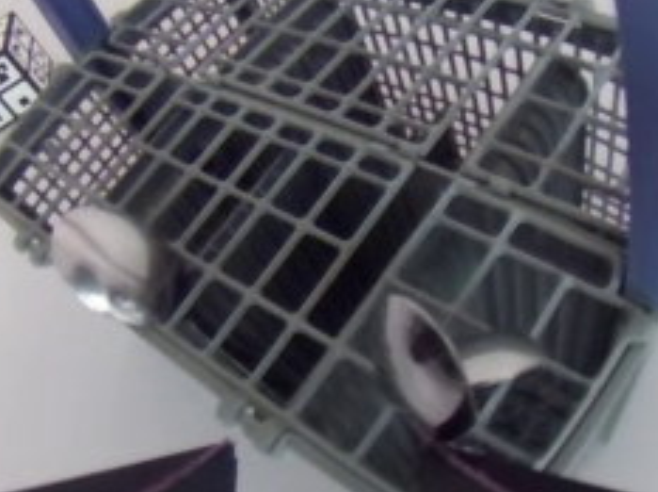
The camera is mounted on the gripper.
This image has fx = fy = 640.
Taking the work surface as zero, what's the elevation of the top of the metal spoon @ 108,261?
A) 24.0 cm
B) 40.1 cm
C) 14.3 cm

C

